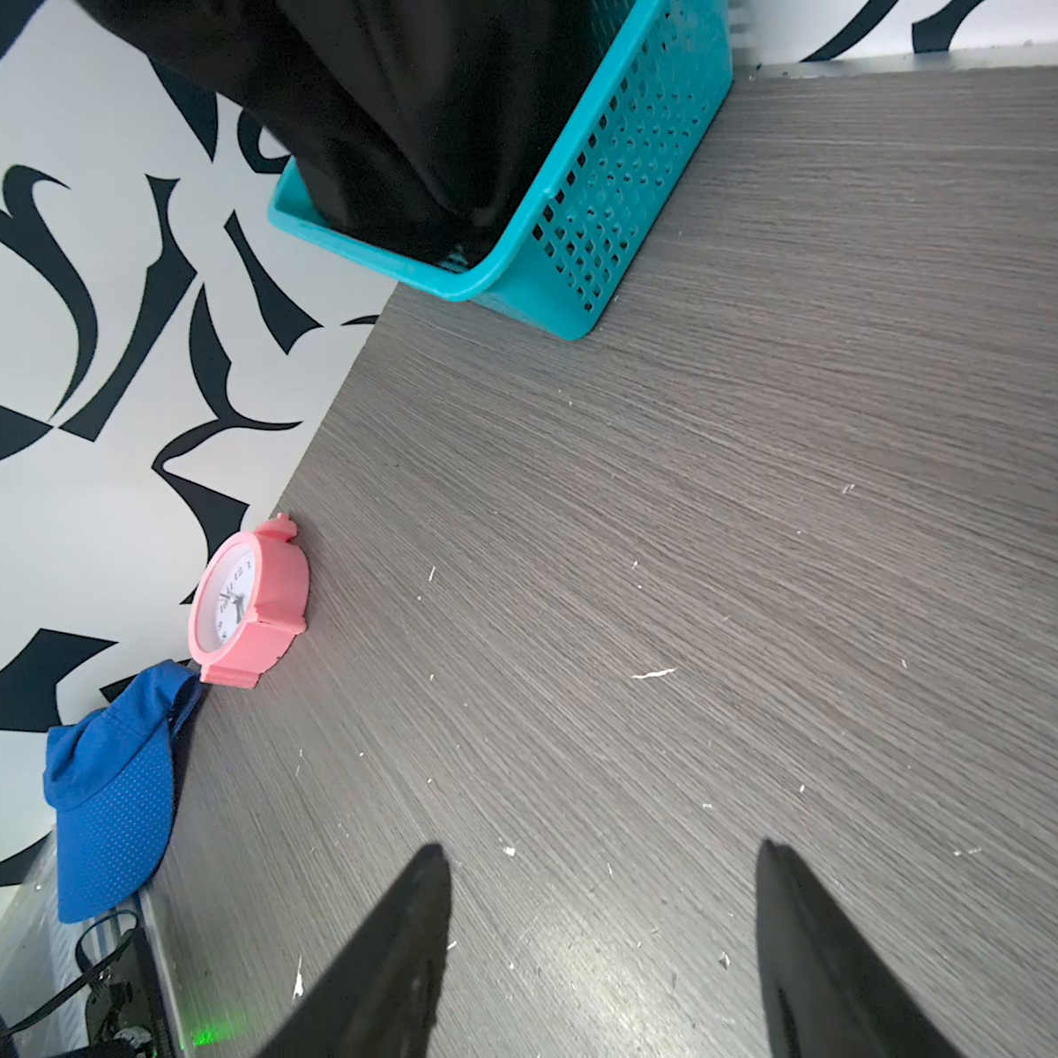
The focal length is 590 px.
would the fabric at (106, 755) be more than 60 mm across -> yes
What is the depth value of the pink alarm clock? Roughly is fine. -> ~452 mm
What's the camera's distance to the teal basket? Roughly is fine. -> ~330 mm
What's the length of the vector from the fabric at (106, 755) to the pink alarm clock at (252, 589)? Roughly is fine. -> ~194 mm
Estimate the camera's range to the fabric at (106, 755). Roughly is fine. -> ~485 mm
